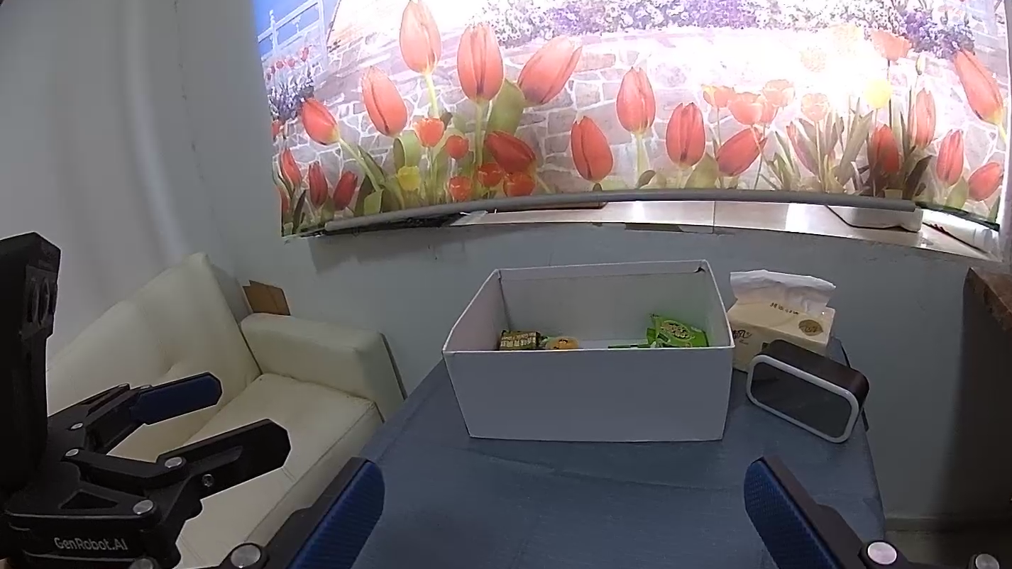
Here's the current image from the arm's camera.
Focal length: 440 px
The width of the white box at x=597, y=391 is 0.275 m.
